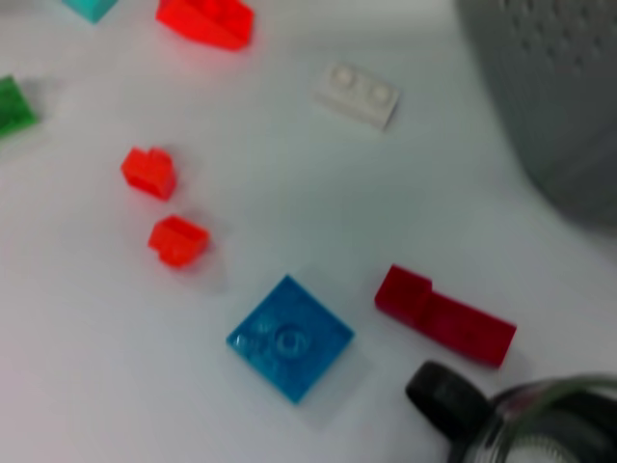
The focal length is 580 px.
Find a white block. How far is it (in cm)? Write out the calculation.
Pixel: (356, 94)
Edge pixels: (321, 77), (393, 110)
Size in the image = sqrt((393 - 321)^2 + (110 - 77)^2) = 79 px
Physical size: about 3.1 cm
Distance from the camera = focal length * physical size / size in the image = 580 * 3.1 / 79 = 22.8 cm
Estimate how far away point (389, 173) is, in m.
0.232
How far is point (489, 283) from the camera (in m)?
0.224
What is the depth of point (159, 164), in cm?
20.9
